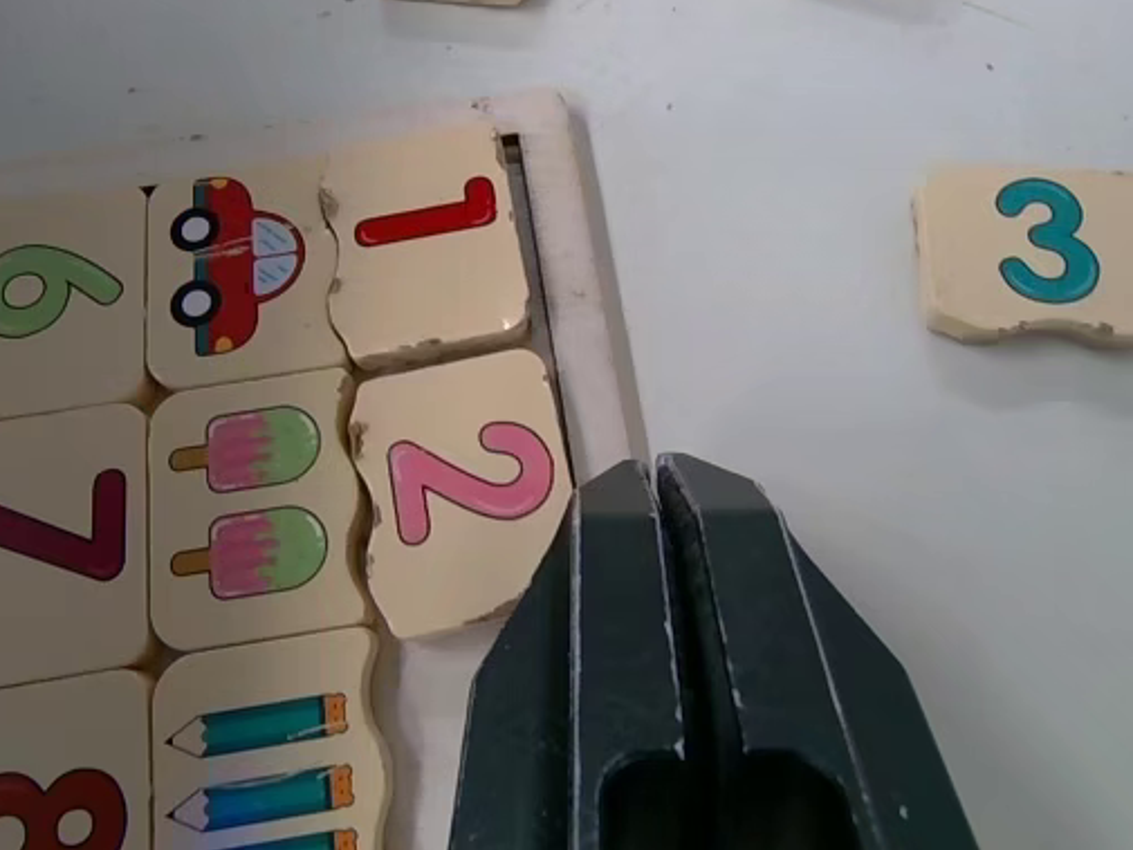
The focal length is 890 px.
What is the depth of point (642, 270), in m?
0.133
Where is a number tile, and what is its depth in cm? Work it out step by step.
Location: (461, 458)
Endpoints: (436, 369), (487, 614)
Size in pixels = √((487 - 436)² + (614 - 369)²) = 250 px
True size ≈ 3.4 cm
Depth = focal length · true size / size in pixels = 890 · 3.4 / 250 = 12.1 cm
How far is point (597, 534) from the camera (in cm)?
8.0
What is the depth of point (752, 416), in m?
0.125
